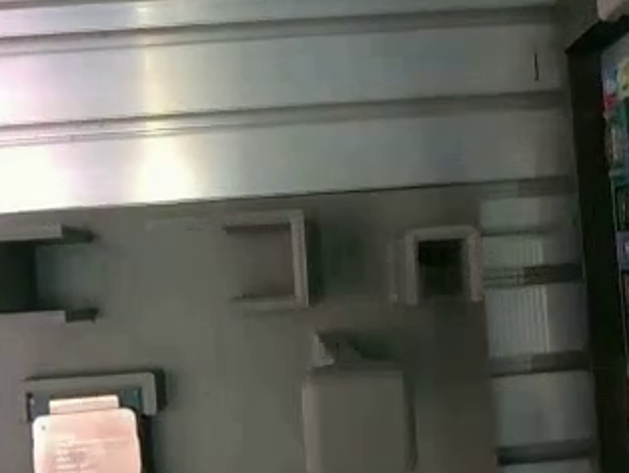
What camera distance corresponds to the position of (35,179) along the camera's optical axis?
35.1 centimetres

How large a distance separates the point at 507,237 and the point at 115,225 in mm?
174

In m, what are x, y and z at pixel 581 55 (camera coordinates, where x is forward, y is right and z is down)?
(0.340, 0.116, -0.079)

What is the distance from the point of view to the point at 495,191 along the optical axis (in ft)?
1.172

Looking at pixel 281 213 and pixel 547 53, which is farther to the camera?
pixel 547 53

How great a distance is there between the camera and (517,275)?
35.4 cm

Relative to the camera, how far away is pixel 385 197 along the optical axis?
0.350 metres

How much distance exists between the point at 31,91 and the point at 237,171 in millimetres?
98

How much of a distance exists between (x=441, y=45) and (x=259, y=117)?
8.9cm

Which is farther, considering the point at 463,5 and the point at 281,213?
the point at 463,5

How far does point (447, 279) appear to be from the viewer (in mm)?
336

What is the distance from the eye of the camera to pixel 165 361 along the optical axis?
0.343 meters

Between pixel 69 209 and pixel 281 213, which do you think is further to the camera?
pixel 69 209

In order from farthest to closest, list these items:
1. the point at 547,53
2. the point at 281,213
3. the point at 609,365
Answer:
1. the point at 547,53
2. the point at 609,365
3. the point at 281,213

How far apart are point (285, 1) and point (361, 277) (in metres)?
0.129

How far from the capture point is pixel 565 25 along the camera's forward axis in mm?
339

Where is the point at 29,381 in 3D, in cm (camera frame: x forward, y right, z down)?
(33.0, -11.8, 6.0)

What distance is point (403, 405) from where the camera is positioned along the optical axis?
0.676ft

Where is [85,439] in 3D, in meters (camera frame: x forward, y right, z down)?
(0.326, -0.094, 0.083)

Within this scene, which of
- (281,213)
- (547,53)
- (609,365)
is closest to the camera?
(281,213)

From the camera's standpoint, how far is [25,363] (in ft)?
1.121

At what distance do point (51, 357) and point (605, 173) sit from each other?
0.251 meters

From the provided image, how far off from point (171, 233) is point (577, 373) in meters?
0.191
